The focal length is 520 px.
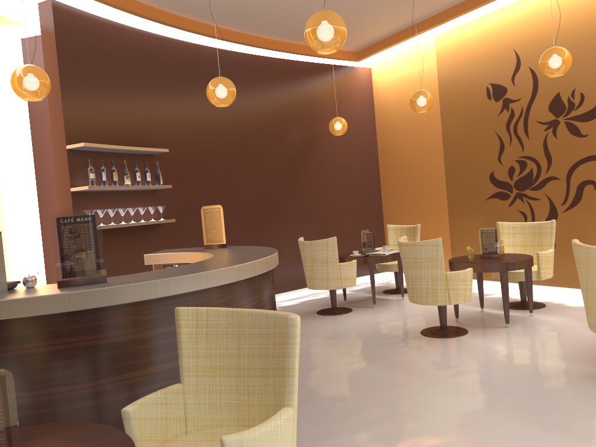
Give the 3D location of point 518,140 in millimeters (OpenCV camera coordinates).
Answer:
(2980, -1119, 6963)

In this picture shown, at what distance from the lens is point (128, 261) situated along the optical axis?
19.9 feet

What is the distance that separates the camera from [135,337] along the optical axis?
2823mm

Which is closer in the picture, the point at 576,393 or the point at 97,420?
the point at 97,420

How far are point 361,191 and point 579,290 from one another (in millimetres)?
3830

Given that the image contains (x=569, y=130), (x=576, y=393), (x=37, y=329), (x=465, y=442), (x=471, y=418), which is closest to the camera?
(x=37, y=329)

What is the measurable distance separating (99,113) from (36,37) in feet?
4.94

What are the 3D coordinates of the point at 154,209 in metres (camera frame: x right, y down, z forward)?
(-1.74, -0.17, 6.26)

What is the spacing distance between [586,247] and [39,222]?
18.1 ft

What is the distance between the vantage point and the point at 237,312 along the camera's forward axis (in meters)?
2.38

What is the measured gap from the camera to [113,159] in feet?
19.6

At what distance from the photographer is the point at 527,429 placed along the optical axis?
3.06 metres

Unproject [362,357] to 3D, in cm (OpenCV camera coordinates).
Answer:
(60, 123, 476)

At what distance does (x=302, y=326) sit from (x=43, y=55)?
4.12 m

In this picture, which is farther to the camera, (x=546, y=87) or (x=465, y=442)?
(x=546, y=87)

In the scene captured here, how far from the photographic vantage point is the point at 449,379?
399 centimetres

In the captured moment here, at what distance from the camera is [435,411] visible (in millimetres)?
3433

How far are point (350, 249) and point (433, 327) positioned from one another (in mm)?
3543

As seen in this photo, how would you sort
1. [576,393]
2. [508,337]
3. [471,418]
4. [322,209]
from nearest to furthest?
[471,418]
[576,393]
[508,337]
[322,209]

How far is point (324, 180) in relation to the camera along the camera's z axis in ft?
28.5

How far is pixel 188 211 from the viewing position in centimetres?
691

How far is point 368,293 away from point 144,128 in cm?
406

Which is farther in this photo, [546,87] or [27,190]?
[546,87]
